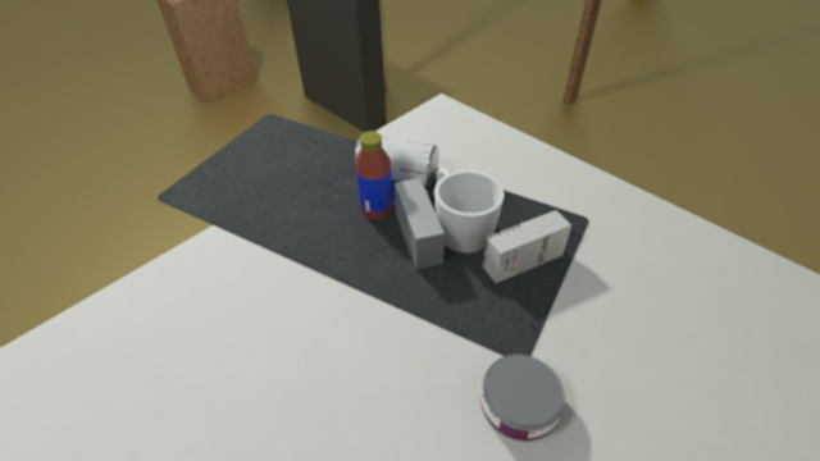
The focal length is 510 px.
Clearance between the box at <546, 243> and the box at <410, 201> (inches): 2.1
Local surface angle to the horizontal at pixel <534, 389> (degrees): 0
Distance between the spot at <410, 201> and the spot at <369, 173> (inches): 2.7
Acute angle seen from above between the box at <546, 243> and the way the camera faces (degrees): 65
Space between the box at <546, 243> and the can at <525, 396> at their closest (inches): 4.8
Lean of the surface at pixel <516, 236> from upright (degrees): 90
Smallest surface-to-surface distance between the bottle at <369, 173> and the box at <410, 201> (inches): 0.3
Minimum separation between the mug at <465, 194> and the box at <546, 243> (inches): 0.9
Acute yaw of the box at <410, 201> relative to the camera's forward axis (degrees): 14
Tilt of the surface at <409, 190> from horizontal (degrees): 0
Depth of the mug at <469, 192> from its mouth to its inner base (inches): 2.9
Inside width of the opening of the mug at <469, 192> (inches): 3.2
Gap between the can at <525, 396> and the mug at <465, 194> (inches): 6.9
